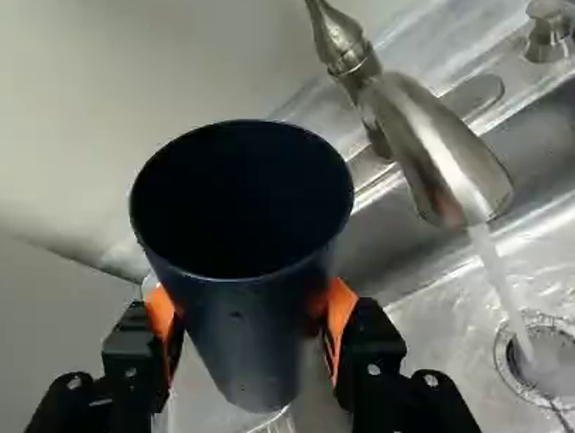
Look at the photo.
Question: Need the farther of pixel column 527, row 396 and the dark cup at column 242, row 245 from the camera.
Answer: My answer is pixel column 527, row 396.

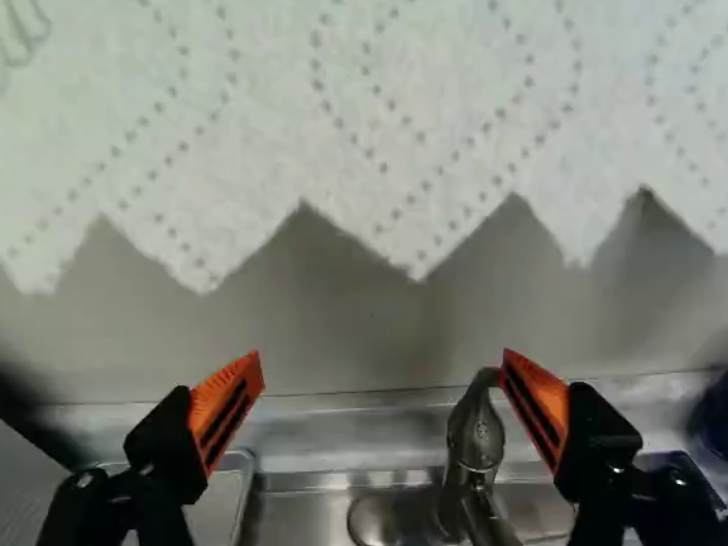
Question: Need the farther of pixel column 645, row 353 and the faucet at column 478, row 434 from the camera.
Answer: My answer is pixel column 645, row 353.

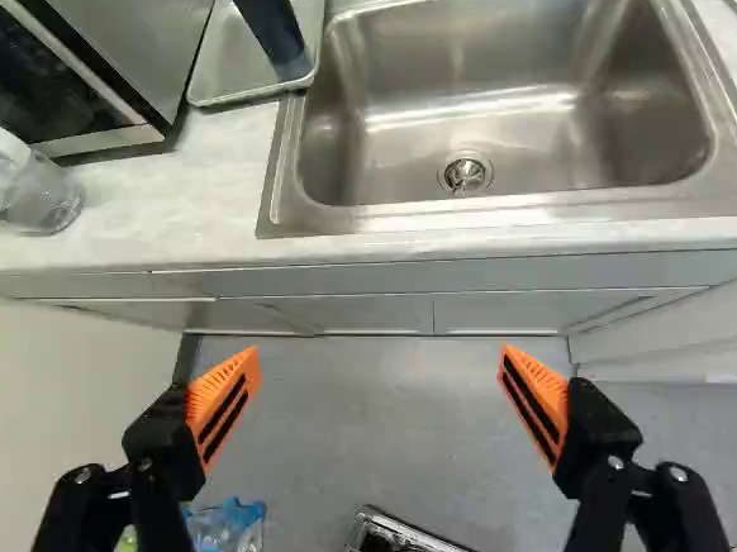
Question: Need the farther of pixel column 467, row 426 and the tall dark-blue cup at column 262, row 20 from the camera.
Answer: My answer is pixel column 467, row 426.

